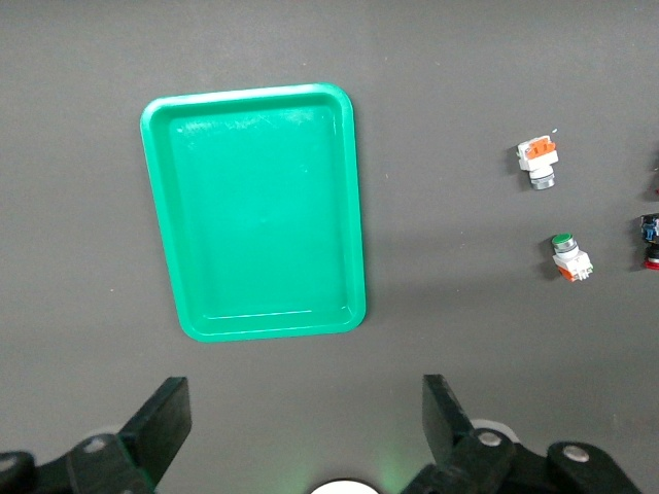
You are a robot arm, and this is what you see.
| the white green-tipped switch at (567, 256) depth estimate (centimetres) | 53.6 |
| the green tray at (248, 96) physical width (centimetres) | 26.7 |
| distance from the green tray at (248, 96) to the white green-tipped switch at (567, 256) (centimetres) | 46.8 |
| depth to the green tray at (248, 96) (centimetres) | 48.9 |
